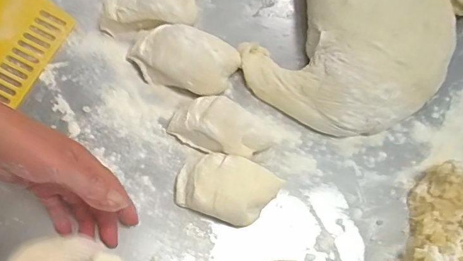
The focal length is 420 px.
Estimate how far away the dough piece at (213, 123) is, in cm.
47.8
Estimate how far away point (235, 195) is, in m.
0.437
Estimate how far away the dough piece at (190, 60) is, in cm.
49.3
